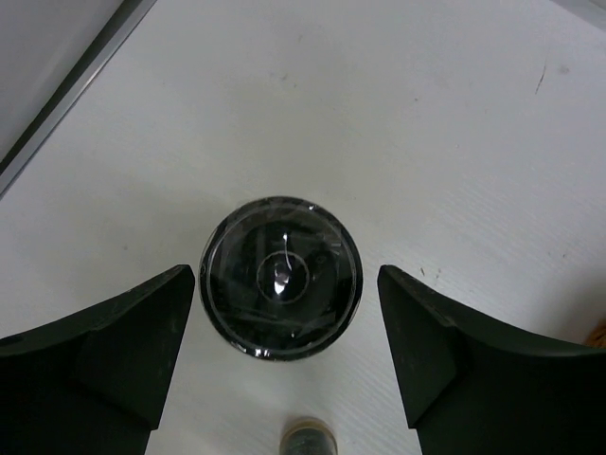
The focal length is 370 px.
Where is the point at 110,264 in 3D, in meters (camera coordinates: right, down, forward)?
(-0.137, 0.024, 0.271)

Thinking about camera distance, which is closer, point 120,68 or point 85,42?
point 120,68

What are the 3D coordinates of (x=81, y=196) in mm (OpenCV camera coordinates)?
(-162, -27, 277)

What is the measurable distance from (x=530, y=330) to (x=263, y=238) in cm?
23.1

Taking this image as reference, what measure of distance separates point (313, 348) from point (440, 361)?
60 mm

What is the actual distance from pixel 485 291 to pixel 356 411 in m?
0.127

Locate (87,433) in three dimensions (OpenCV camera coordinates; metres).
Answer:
(-0.044, 0.042, 0.076)

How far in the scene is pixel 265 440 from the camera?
25.6 centimetres

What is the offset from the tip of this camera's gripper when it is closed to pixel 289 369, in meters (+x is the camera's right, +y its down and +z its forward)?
(0.000, 0.080, 0.112)

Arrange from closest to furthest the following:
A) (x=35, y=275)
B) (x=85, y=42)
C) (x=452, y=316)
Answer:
(x=452, y=316), (x=35, y=275), (x=85, y=42)

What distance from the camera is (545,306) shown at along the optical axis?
0.266m

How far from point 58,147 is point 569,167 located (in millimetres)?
392

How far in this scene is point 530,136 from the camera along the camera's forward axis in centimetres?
28.1

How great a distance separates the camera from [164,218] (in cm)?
27.5

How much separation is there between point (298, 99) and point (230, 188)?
0.285 feet

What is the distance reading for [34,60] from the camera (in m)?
0.302

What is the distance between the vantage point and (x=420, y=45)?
290 mm

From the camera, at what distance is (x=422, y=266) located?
0.270m

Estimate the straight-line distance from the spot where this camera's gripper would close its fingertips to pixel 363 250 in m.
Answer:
0.133

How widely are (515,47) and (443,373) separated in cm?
30.6

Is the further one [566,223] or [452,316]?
[566,223]

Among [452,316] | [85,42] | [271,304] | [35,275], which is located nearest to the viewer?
[452,316]

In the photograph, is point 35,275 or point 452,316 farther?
point 35,275

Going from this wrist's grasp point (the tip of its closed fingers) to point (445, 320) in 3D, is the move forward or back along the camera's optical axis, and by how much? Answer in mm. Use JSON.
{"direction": "back", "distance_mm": 62}

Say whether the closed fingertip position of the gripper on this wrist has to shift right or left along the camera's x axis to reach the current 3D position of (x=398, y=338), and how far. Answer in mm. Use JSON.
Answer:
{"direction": "right", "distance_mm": 38}

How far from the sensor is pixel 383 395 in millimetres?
260

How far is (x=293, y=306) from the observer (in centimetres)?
13.7
